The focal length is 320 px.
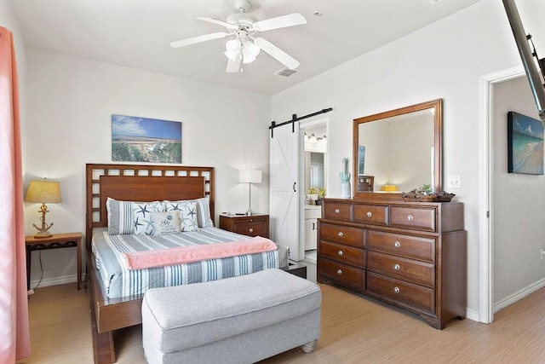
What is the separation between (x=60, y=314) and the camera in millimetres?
2959

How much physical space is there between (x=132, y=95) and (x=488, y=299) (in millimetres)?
4703

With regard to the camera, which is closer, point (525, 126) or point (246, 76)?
point (525, 126)

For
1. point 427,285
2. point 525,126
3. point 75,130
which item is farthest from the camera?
point 75,130

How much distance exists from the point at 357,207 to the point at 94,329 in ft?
8.73

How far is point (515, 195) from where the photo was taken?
3.26 meters

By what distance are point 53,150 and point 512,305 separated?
211 inches

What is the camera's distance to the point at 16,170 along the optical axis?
83.8 inches

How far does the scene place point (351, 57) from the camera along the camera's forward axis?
3.96 meters

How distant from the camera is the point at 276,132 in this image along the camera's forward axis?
545 cm

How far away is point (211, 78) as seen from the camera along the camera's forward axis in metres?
4.72

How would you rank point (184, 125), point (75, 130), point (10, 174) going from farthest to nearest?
1. point (184, 125)
2. point (75, 130)
3. point (10, 174)

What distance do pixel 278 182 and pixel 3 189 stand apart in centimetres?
386

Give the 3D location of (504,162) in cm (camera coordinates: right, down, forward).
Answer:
(229, -19, 311)

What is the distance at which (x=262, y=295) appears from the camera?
209 centimetres

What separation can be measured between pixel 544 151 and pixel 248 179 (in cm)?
381

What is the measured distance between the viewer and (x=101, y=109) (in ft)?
13.6

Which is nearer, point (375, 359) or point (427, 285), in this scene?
point (375, 359)

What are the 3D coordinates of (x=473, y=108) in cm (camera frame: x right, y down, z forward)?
(181, -66, 285)

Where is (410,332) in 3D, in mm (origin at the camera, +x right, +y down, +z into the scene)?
(1142, 1245, 2621)

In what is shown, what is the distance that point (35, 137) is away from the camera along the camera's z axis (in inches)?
148

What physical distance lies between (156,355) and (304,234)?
368 cm

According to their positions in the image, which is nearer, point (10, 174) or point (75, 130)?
point (10, 174)
